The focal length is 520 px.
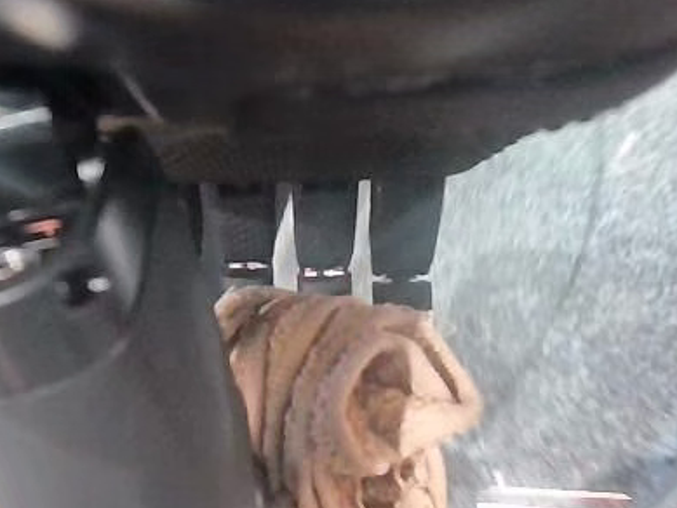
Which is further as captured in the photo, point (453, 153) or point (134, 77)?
point (453, 153)

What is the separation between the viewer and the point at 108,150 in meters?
0.07

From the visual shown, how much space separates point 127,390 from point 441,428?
61 mm

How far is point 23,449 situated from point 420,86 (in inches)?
2.64

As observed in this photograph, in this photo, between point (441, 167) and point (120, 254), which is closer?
point (120, 254)

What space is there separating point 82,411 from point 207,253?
0.07 metres

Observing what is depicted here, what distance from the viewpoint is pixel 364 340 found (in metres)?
0.10

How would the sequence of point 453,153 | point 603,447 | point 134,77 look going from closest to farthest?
point 134,77, point 453,153, point 603,447

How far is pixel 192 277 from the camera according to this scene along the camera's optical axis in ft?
0.25

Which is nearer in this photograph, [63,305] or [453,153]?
[63,305]

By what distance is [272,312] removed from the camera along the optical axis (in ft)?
0.37

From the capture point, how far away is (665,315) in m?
0.47

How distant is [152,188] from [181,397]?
0.03 metres

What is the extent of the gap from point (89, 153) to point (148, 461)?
0.04 metres

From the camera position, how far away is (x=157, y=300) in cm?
6.9

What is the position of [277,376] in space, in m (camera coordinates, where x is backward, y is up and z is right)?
(-0.102, -0.025, -0.012)

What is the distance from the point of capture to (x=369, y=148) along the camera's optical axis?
76 millimetres

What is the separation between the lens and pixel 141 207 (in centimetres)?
6.7

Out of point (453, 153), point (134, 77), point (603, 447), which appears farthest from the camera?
point (603, 447)

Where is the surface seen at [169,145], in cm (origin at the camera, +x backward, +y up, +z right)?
(-7.1, 1.5, -2.3)

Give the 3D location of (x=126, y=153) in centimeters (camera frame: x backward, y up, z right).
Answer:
(-6.6, 1.3, -2.7)

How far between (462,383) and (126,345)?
0.07 m

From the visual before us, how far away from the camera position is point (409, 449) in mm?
98
